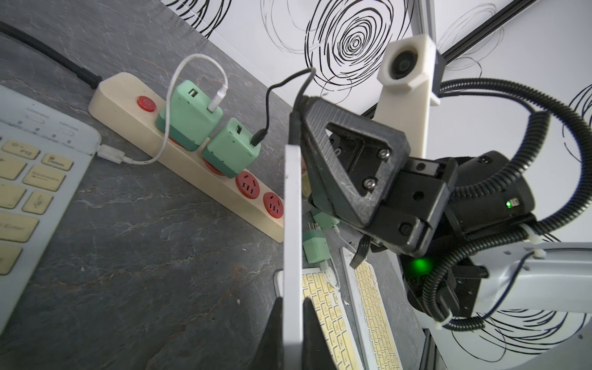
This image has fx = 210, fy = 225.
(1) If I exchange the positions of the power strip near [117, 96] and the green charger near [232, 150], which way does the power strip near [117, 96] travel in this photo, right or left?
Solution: Right.
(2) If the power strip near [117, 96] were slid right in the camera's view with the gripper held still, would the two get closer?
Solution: Yes.
